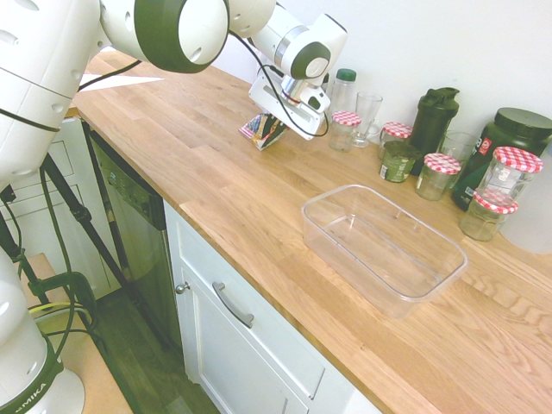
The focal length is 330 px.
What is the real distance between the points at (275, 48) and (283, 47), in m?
0.020
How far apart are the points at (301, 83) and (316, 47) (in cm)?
11.7
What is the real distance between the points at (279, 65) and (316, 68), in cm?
7.6
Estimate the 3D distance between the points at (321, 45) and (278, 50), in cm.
8.4
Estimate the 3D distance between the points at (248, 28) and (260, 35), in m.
0.229
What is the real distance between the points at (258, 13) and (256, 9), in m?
0.006
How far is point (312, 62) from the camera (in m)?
0.655
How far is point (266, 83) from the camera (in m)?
0.811
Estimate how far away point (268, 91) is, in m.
0.822
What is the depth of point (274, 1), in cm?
45.5
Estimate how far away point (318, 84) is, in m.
0.767
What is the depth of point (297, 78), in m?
0.680
